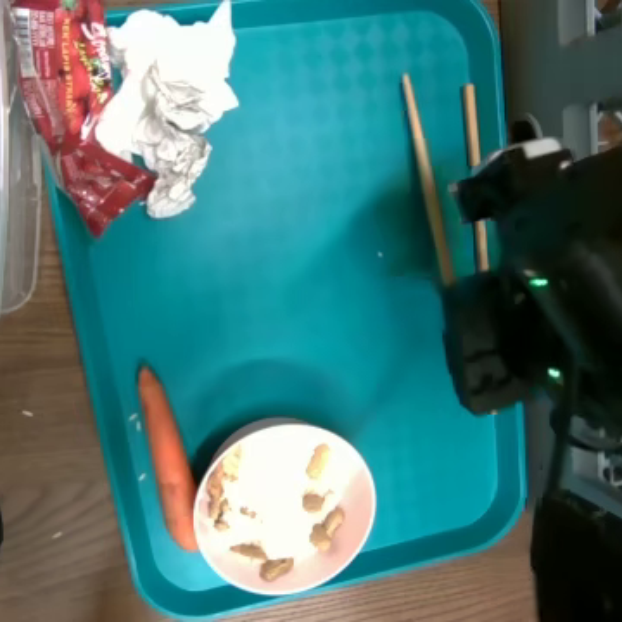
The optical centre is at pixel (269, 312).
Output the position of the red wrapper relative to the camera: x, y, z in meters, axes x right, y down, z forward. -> -0.114, -0.153, 0.308
